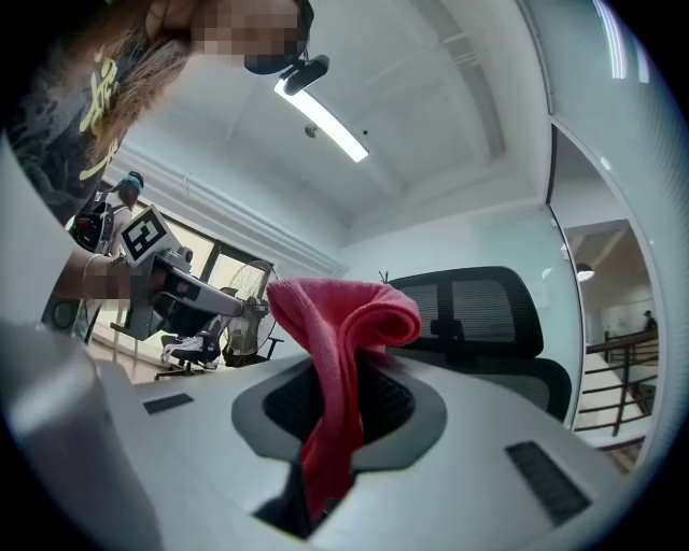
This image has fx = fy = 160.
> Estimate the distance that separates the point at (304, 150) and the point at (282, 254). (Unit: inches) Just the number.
65
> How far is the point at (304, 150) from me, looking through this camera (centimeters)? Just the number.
206
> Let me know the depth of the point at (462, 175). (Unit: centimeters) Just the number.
180
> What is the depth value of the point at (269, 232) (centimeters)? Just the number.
201
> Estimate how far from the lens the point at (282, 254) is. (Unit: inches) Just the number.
98
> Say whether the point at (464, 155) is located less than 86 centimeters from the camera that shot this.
nope
